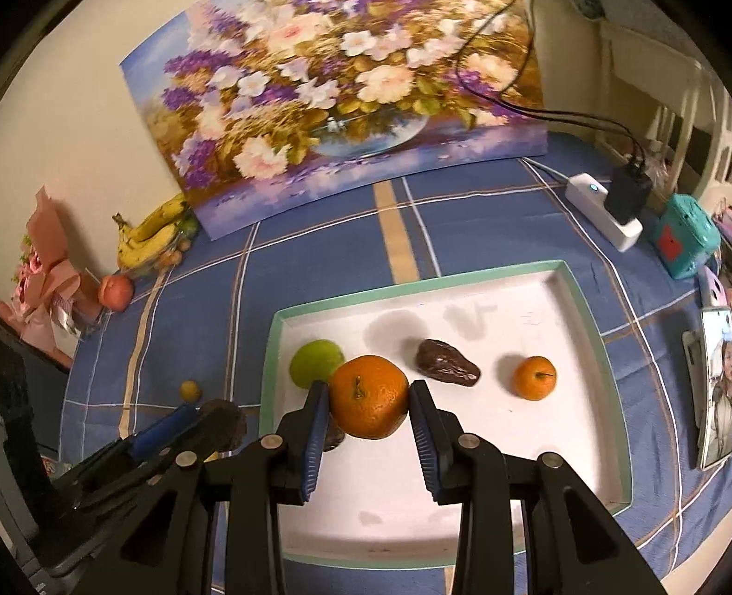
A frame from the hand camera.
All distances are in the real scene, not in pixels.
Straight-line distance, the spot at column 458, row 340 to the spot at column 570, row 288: 5 inches.
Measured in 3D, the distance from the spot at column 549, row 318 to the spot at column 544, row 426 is 4 inches.
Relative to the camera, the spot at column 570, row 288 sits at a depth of 8 inches.
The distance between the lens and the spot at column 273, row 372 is 10 inches.
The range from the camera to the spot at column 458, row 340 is 9 inches.
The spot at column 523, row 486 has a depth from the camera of 2 inches.
